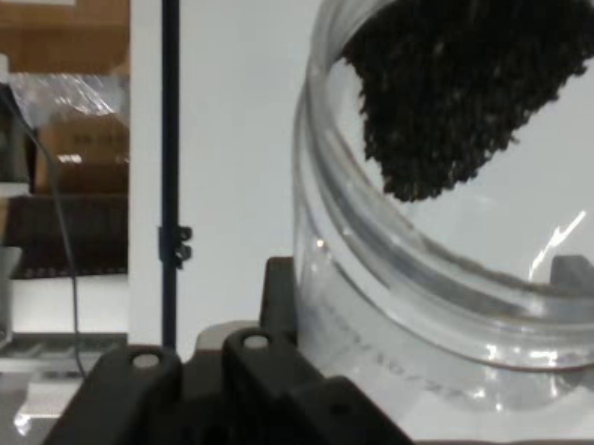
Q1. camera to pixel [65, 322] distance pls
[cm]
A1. about 359 cm

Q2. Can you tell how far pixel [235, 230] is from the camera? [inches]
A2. about 41 in

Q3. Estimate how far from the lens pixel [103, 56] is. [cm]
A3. about 122 cm

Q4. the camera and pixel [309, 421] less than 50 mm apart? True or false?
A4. false

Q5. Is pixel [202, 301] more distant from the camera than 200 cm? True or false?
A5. false

